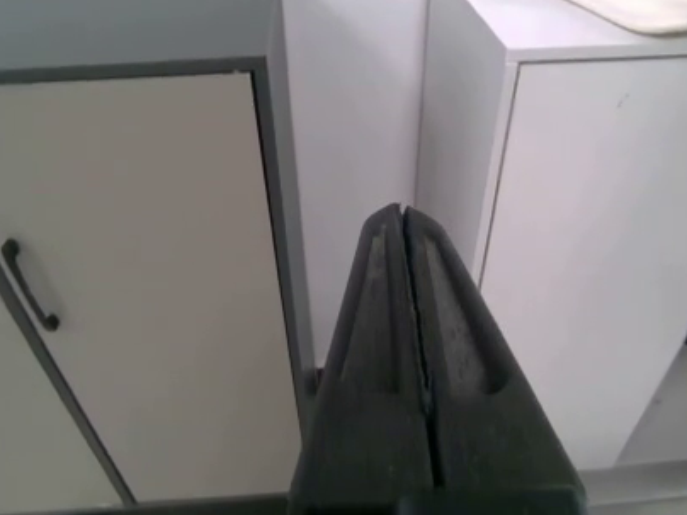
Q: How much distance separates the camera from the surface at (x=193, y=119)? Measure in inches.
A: 15.5
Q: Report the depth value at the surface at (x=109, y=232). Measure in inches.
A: 17.4
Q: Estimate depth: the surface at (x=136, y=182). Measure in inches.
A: 16.4
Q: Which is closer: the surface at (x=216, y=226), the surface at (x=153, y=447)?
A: surface at (x=216, y=226)
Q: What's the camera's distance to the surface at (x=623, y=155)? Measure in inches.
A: 18.0
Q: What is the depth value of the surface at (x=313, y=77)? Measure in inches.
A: 24.7
